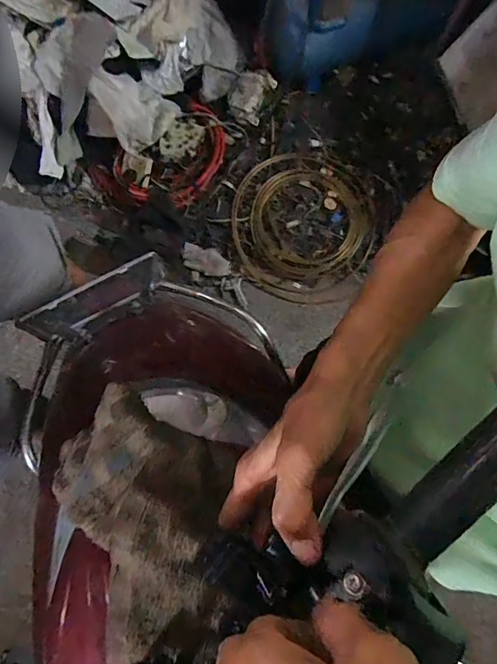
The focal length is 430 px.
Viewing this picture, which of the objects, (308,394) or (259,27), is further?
(259,27)

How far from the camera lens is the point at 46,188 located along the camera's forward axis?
1277 mm

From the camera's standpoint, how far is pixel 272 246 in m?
1.32

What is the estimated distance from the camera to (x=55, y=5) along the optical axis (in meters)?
1.05

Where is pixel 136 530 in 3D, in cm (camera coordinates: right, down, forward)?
(-9.3, 16.4, 35.5)

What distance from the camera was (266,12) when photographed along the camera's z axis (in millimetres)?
1274

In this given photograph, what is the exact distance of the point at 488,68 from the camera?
1185mm

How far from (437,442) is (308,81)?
143.2 centimetres

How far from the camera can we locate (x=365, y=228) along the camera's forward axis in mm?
1323

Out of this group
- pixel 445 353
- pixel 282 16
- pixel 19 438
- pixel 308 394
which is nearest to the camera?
pixel 308 394

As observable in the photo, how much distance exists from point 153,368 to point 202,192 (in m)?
0.73

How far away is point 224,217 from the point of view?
130.7 centimetres

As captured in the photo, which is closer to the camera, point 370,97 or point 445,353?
point 445,353

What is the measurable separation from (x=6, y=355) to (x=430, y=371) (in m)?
0.66

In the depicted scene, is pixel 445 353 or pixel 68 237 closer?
pixel 445 353

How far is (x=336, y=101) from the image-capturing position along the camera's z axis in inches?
52.53

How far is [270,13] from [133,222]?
738 mm

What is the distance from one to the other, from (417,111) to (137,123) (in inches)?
33.88

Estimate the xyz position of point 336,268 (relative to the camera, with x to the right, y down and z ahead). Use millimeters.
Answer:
(270, -195, 1319)

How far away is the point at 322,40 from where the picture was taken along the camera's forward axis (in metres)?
1.26

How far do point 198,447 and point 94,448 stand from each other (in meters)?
0.10

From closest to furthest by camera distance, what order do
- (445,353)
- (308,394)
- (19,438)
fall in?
(308,394) → (445,353) → (19,438)

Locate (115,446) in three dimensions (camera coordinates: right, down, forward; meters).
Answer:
(-0.128, 0.110, 0.413)
